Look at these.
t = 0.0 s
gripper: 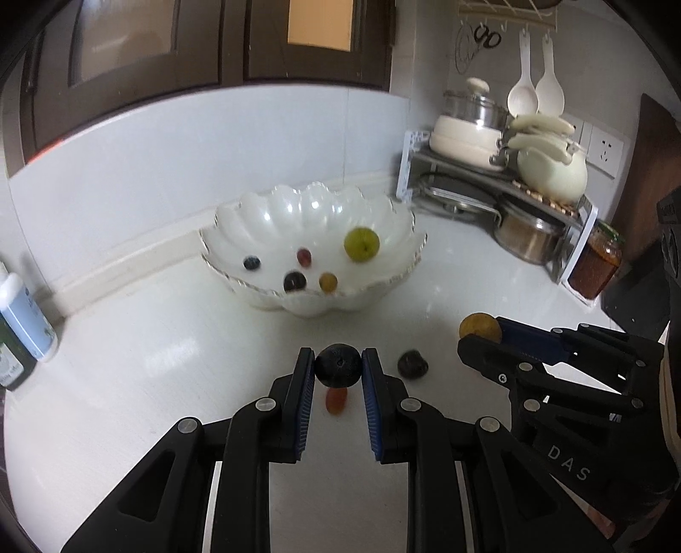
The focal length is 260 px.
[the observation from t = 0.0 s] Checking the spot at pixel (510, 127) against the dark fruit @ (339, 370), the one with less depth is the dark fruit @ (339, 370).
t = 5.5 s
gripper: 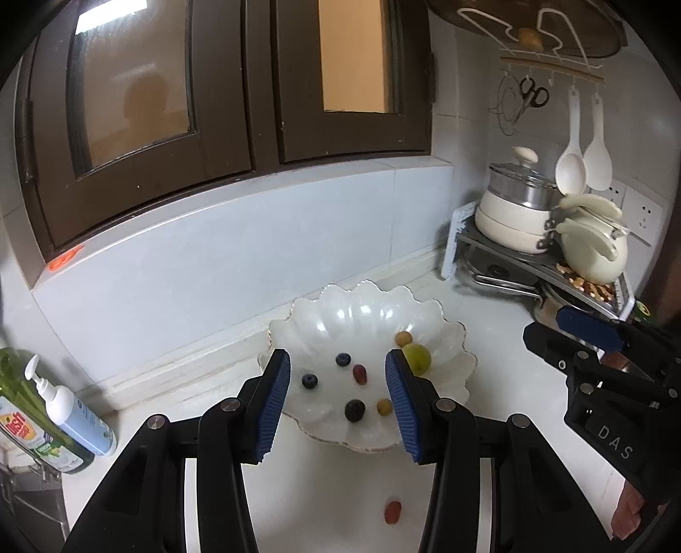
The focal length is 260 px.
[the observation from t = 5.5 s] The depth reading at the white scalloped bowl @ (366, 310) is 44 cm.
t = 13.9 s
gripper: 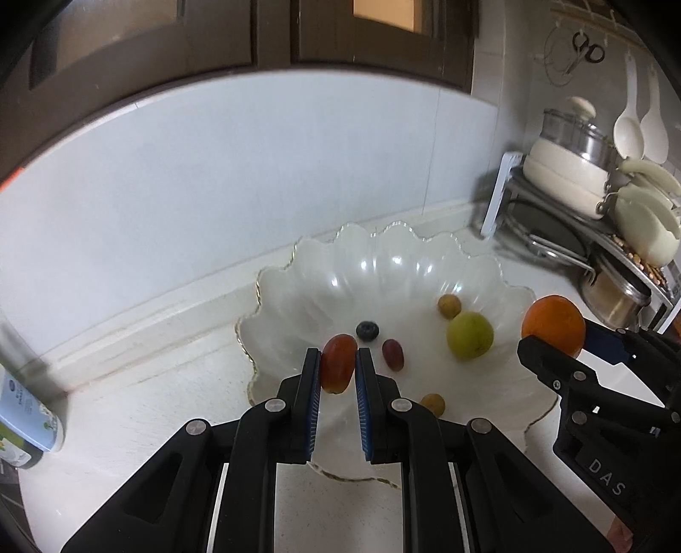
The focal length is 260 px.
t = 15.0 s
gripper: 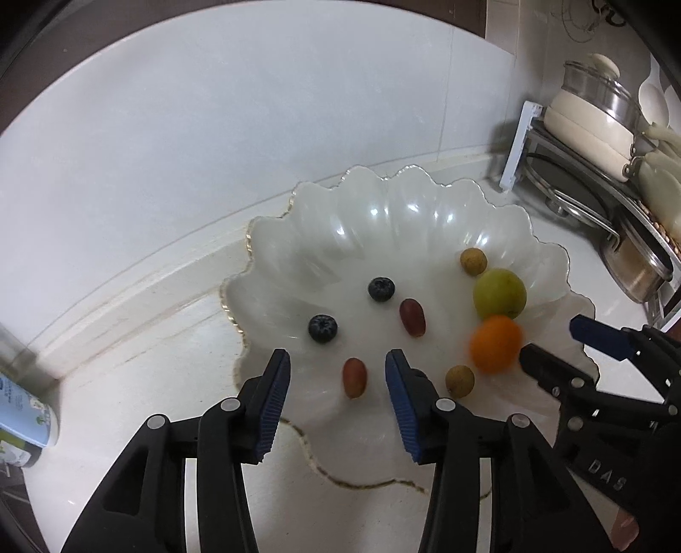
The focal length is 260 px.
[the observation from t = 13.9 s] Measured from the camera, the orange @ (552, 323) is 11 cm away.
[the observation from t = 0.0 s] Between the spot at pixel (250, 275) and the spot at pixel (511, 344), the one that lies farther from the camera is the spot at pixel (250, 275).
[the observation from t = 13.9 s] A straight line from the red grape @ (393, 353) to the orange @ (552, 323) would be 15 cm long.
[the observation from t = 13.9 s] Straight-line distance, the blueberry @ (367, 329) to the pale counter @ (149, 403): 24 cm.
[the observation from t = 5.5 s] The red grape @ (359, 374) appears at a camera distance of 35 cm.
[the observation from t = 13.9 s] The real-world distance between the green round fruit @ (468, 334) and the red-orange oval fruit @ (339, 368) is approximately 16 cm.
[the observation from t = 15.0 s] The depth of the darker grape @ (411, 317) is 20 cm.
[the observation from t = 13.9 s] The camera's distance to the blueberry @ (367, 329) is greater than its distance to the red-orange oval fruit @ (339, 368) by 14 cm.
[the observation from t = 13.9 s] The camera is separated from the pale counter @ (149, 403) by 20 cm.
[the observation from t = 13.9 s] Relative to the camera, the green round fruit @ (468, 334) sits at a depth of 22 cm.
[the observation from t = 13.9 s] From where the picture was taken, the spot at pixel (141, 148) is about 14 cm away.
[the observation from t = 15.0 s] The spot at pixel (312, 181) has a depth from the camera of 24 cm.
